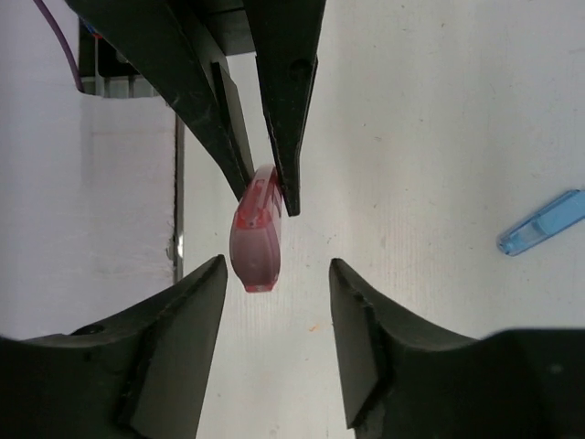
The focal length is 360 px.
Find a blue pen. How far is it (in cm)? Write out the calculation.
Pixel: (565, 210)
Endpoints: (536, 212), (551, 235)
Span in the image = √((551 - 536)² + (235 - 212)²) = 27 px
Physical span ≈ 2.4 cm
Distance = focal length × physical span / span in the image = 360 × 2.4 / 27 = 32.0 cm
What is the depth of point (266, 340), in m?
0.371
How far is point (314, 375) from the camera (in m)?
0.364
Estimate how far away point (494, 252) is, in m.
0.339
